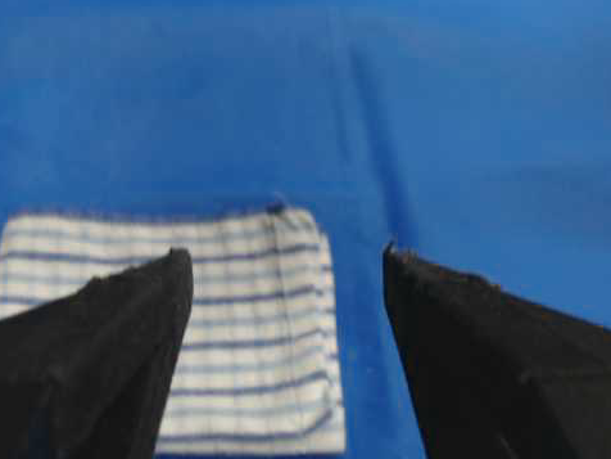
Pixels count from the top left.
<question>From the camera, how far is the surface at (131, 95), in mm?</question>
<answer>554</answer>
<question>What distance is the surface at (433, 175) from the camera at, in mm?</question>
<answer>513</answer>
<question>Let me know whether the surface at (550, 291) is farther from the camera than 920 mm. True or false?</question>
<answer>false</answer>
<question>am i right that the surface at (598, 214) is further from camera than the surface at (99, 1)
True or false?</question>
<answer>false</answer>
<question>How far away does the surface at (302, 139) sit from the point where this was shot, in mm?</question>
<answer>531</answer>
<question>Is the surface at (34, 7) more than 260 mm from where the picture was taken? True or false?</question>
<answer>true</answer>
